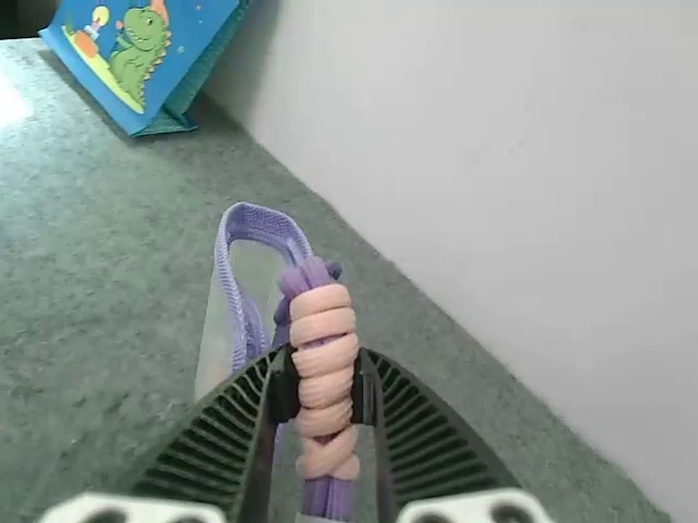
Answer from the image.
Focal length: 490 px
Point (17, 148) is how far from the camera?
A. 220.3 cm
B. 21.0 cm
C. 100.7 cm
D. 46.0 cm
D. 46.0 cm
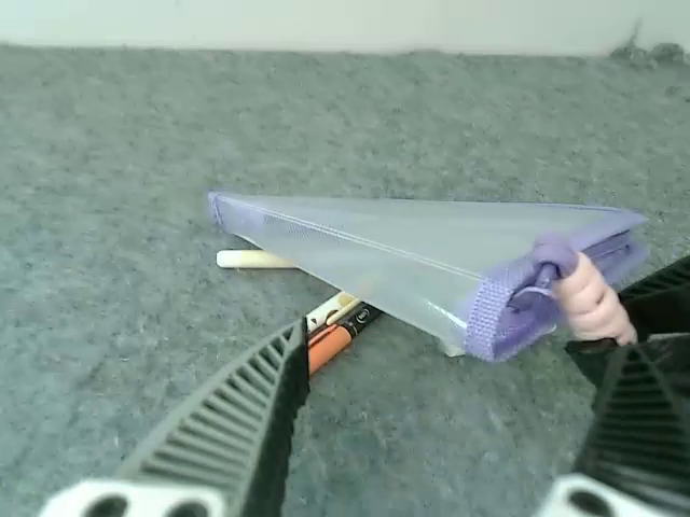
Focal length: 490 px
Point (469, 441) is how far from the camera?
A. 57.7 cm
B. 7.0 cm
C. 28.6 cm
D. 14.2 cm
C. 28.6 cm
